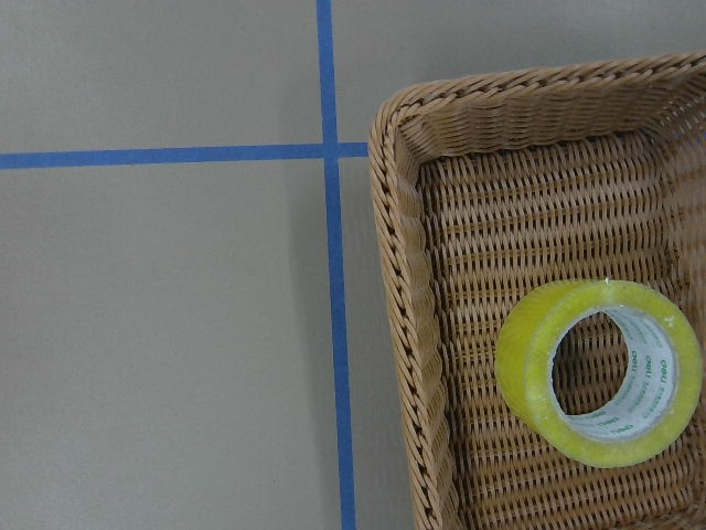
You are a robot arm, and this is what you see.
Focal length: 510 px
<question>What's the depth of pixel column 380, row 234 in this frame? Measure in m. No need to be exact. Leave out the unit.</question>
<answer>0.29</answer>
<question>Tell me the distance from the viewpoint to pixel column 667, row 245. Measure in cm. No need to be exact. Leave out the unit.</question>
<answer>36</answer>
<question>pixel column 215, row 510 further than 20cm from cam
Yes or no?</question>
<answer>Yes</answer>
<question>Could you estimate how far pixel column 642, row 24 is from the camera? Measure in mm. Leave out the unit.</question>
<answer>368</answer>
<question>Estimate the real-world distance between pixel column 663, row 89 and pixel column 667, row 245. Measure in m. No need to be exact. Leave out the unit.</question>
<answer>0.11</answer>
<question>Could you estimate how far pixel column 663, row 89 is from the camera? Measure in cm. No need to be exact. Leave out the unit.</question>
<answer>31</answer>
